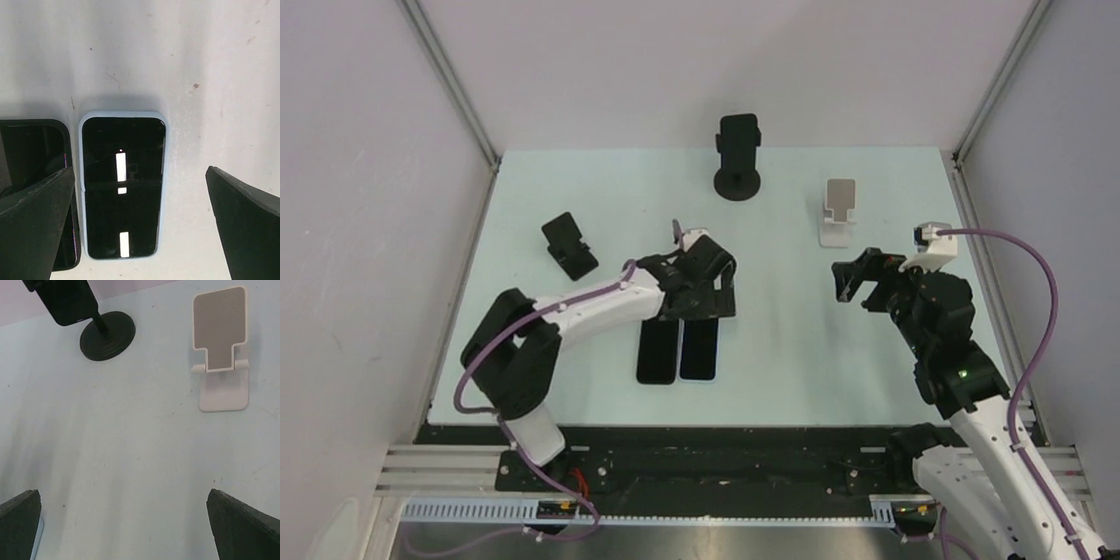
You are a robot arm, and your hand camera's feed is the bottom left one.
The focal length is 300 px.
Is the separation between the white phone stand near (221, 348) and the tool tip below 150 millimeters? -> No.
